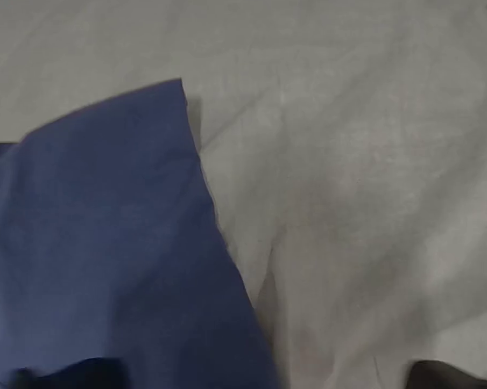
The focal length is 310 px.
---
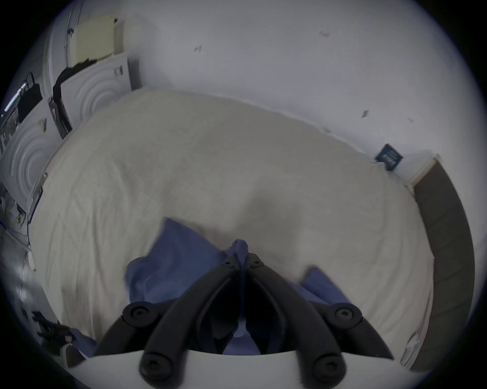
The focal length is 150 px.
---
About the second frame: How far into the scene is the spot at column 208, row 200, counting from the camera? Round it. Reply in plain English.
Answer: About 12 in.
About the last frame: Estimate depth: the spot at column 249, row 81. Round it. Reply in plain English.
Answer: Approximately 25 in.
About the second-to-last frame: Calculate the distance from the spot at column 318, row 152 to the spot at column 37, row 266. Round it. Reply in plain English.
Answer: Best guess: 8 in.
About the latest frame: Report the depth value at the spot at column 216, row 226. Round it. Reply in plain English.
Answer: The camera is 11 in from the spot at column 216, row 226.
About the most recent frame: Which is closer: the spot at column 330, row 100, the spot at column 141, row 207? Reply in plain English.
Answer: The spot at column 141, row 207 is nearer the lens.
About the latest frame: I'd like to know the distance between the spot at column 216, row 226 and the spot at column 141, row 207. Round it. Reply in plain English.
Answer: Roughly 7 in.
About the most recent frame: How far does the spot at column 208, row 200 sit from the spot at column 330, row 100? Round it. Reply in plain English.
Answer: Roughly 29 in.
